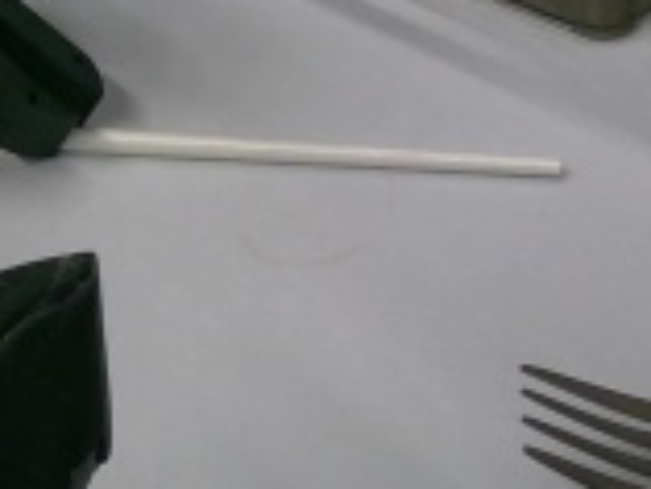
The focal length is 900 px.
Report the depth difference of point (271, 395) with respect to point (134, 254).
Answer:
About -39 mm
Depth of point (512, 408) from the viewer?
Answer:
About 173 mm
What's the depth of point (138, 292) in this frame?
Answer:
About 220 mm
